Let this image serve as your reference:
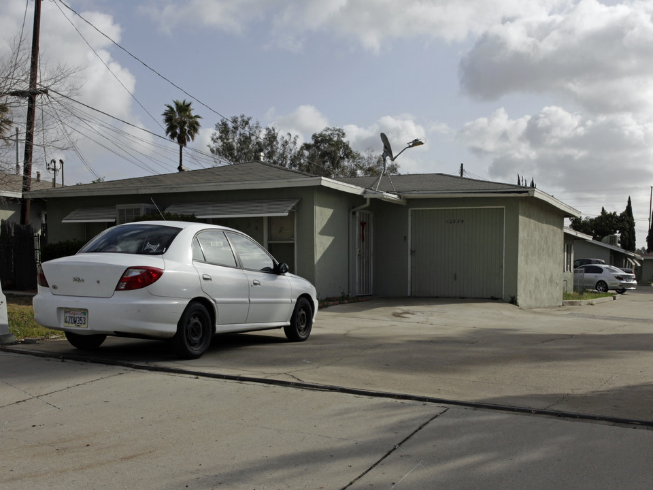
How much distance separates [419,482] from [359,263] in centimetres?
1270

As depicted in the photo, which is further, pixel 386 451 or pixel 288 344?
pixel 288 344

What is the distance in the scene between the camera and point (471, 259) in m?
16.3

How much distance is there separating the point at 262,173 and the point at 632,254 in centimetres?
4994

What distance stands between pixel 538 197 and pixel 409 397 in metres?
12.1

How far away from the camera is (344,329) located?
1036 centimetres

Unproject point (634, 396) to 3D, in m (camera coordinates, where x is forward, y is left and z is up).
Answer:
(5.39, -2.64, -1.30)

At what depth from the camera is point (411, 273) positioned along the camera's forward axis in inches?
663

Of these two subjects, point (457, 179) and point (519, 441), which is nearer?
point (519, 441)

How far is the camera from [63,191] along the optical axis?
17.2 m

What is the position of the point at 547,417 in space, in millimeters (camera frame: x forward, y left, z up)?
(4753, -1674, -1303)

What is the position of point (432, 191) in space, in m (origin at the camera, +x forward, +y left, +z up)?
(16.01, -2.69, 1.36)

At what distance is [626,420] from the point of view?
15.0ft

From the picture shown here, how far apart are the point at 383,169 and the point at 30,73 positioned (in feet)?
35.0

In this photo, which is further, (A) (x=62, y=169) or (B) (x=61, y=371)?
(A) (x=62, y=169)

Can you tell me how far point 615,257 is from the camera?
56936mm

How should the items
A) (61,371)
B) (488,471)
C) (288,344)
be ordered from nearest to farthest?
(488,471) < (61,371) < (288,344)

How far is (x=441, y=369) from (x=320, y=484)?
3.36 m

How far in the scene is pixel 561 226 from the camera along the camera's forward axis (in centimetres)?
2077

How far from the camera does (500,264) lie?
1606cm

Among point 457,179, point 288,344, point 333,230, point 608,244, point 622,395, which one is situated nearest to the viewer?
point 622,395

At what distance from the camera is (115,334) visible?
650 centimetres

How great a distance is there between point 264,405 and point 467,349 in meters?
3.76
